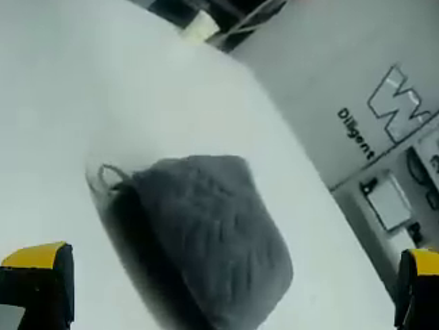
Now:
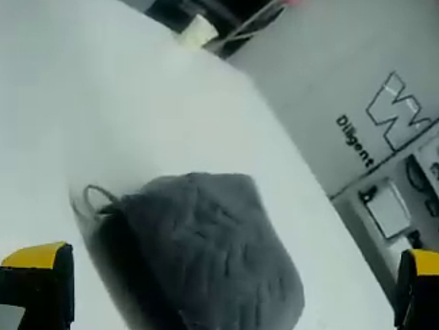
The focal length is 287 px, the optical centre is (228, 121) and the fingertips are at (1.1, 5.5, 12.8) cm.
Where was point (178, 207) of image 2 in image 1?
[178, 183]
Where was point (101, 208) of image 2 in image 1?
[114, 185]
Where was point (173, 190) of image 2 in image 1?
[175, 169]
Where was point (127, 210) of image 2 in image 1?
[138, 187]
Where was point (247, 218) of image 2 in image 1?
[240, 192]
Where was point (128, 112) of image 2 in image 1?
[136, 102]
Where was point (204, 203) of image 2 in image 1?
[203, 181]
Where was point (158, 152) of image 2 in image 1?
[162, 137]
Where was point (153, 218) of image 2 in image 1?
[156, 193]
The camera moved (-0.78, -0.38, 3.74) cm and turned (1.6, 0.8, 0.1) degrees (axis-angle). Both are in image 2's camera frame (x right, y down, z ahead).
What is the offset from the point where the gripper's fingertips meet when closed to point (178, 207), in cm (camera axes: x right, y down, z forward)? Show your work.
Match in image 1: (178, 183)
Lens distortion: too large to triangulate
Depth by eye ~ 19.6 cm
Right of the camera ~ -3.6 cm
Down from the camera ~ 6.1 cm
From the fingertips = (right, down, depth) - fingertips = (-3.6, 6.1, 19.6) - (1.1, 5.5, 12.8) = (-4.7, 0.6, 6.8) cm
Would the fingertips close on that exact spot? no
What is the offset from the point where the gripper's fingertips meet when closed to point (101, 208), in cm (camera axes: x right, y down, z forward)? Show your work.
Match in image 1: (114, 185)
Lens distortion: too large to triangulate
Depth by eye ~ 21.3 cm
Right of the camera ~ -10.5 cm
Down from the camera ~ 7.3 cm
From the fingertips = (right, down, depth) - fingertips = (-10.5, 7.3, 21.3) - (1.1, 5.5, 12.8) = (-11.6, 1.8, 8.5) cm
Would the fingertips close on that exact spot? no
